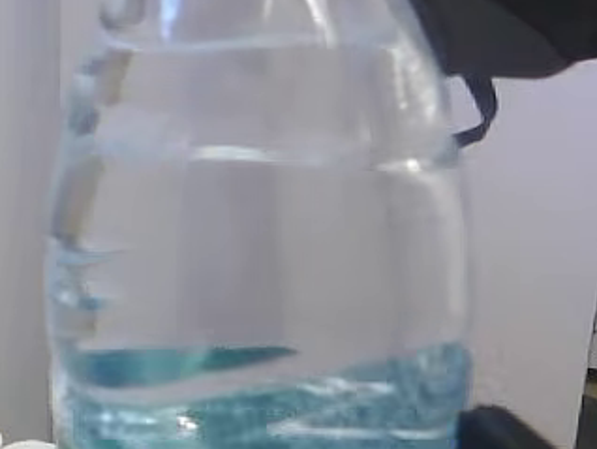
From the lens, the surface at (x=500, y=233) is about 1.62 meters away.
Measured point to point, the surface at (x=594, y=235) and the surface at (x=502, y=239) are 0.14 meters apart.
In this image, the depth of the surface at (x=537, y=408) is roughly 1.68 meters.
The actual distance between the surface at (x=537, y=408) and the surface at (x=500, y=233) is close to 0.32 meters.
